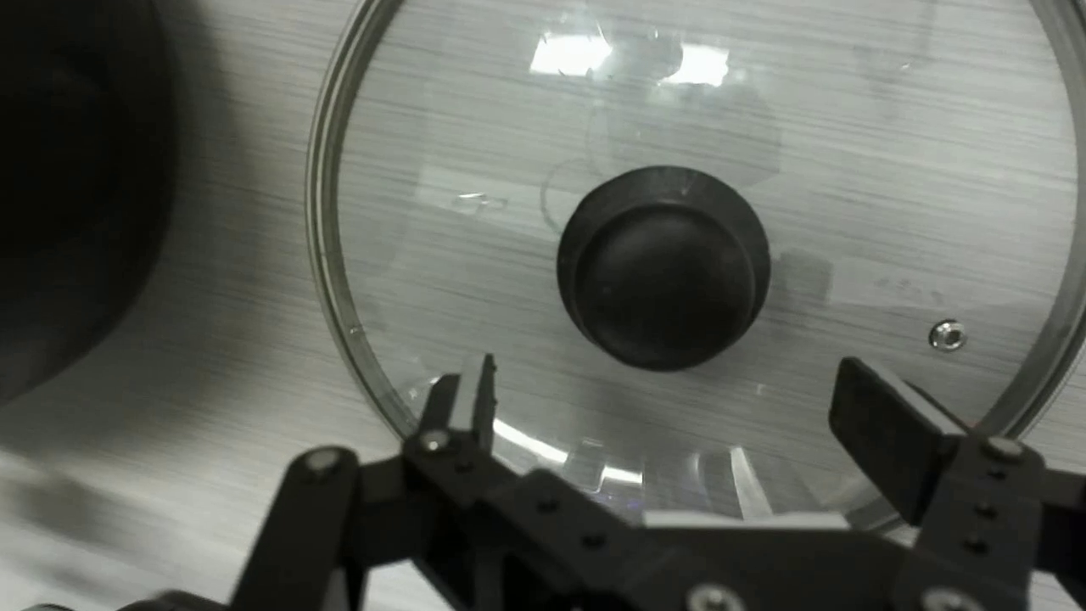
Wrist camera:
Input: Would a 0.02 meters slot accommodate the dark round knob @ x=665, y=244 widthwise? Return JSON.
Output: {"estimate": false}
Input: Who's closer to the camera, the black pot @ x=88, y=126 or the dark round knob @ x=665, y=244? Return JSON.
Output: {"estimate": "dark round knob"}
